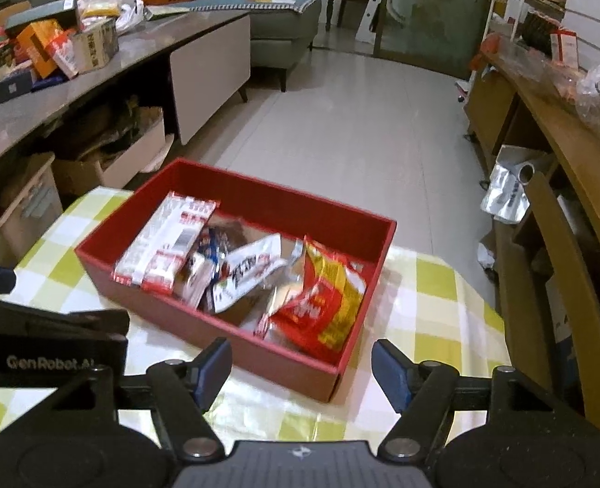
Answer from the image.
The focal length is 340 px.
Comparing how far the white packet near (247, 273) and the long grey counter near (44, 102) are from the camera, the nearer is the white packet.
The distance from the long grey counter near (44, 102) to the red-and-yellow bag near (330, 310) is 0.58 meters.
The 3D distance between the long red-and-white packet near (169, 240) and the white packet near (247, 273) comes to 0.08 meters.
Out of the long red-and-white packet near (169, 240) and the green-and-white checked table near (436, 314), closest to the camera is the long red-and-white packet.
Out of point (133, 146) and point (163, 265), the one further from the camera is point (133, 146).
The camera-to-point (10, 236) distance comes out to 0.39 meters.
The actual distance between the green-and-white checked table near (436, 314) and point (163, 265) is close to 0.28 meters.
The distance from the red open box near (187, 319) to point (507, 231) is 0.70 meters.
